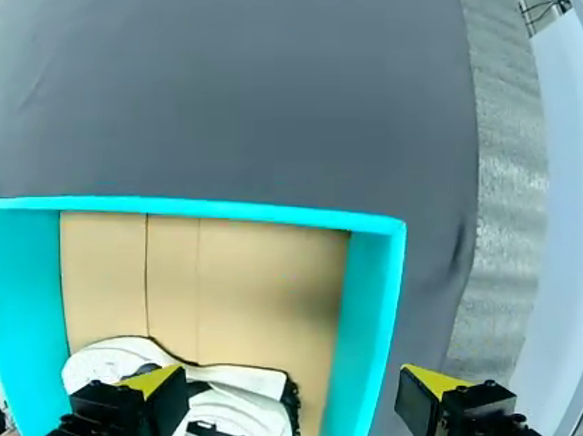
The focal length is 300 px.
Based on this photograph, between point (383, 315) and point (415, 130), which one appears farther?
point (415, 130)

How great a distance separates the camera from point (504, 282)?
0.274 metres

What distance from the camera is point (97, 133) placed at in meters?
0.297

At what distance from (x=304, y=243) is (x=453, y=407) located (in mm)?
222

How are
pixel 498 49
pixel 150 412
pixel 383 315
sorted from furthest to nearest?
pixel 498 49 → pixel 383 315 → pixel 150 412

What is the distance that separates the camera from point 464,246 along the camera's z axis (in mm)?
273

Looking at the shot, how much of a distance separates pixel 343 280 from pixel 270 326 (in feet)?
0.280

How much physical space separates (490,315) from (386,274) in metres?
0.240

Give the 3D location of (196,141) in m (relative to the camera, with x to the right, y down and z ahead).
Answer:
(-0.098, -0.081, 0.289)

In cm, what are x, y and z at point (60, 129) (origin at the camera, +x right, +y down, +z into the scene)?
(-31.3, -13.5, 30.1)

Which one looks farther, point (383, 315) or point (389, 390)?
point (389, 390)

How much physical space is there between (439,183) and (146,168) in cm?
30.9

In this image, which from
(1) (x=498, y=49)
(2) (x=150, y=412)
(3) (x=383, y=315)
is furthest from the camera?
(1) (x=498, y=49)

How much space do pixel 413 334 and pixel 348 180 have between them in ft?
0.570

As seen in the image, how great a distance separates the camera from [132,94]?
29.5 centimetres

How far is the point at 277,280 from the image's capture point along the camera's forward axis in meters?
0.279

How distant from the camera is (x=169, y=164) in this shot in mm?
291

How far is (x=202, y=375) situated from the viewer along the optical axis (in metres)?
0.270

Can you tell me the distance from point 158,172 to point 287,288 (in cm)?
18.2

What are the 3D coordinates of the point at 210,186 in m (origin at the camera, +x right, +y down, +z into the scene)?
(-0.081, -0.033, 0.288)

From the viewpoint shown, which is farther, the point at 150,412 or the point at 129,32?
the point at 129,32

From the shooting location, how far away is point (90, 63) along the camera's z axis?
0.985ft

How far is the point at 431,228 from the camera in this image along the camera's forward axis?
0.276 m
